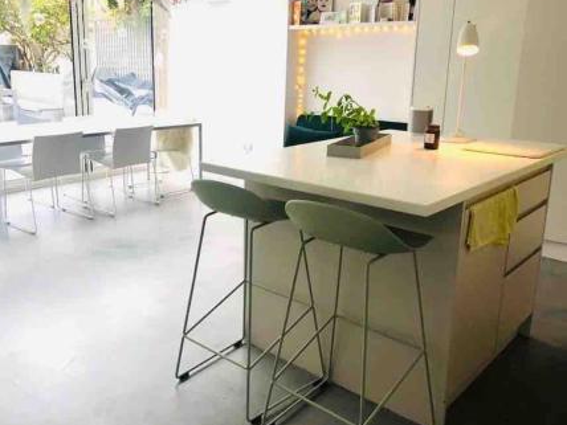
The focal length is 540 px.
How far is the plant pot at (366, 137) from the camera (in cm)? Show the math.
Opposite edges: (352, 133), (379, 133)
Physical span ~ 12.7 cm
Span in the image = 379 - 352 = 27 px
Depth = focal length * physical span / span in the image = 540 * 12.7 / 27 = 254.0 cm
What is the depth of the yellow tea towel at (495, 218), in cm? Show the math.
Opposite edges: (515, 187), (469, 250)
Physical span ~ 31.2 cm
Span in the image = sqrt((515 - 469)**2 + (250 - 187)**2) = 78 px
Depth = focal length * physical span / span in the image = 540 * 31.2 / 78 = 216.0 cm
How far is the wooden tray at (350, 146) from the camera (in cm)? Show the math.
Opposite edges: (326, 150), (390, 142)
Physical span ~ 30.0 cm
Span in the image = sqrt((390 - 326)**2 + (150 - 142)**2) = 64 px
Depth = focal length * physical span / span in the image = 540 * 30.0 / 64 = 253.1 cm
